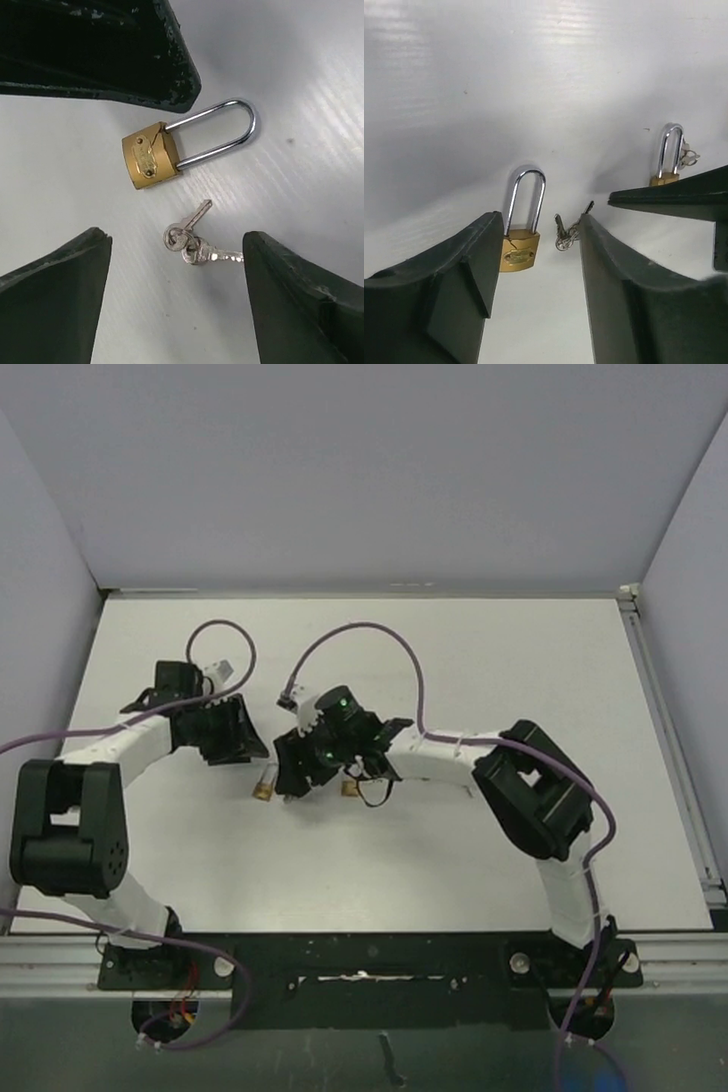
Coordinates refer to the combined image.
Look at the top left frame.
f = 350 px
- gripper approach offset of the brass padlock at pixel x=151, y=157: 52 millimetres
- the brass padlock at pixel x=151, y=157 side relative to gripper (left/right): left
